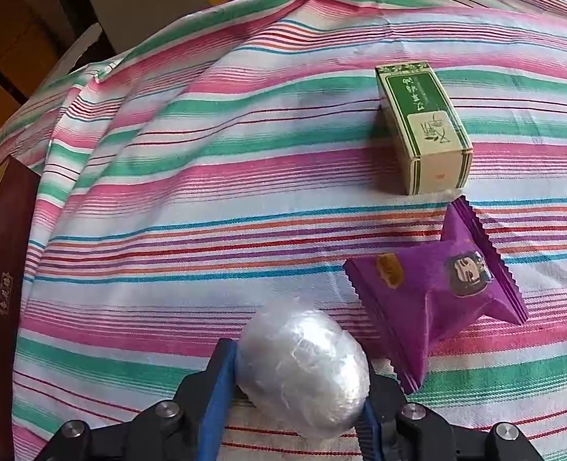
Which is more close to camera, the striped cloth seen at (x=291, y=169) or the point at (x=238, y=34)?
The striped cloth seen at (x=291, y=169)
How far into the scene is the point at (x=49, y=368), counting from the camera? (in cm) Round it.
15 cm
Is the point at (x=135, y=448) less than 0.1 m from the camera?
Yes
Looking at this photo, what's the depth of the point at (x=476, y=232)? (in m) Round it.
0.11 m
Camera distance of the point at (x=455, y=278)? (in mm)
93 mm
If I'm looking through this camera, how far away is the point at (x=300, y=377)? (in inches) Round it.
3 in
